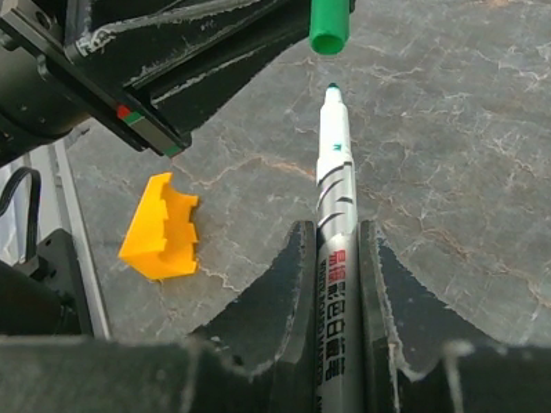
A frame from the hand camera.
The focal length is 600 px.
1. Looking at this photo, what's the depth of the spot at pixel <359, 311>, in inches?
3.6 inches
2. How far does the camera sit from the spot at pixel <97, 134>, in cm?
58.4 centimeters
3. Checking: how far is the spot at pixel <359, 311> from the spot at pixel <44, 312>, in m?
0.349 meters
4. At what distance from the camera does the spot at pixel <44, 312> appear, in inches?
15.7 inches
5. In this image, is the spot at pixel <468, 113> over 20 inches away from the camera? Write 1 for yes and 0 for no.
0
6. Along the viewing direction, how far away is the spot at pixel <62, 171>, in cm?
57.6 centimeters
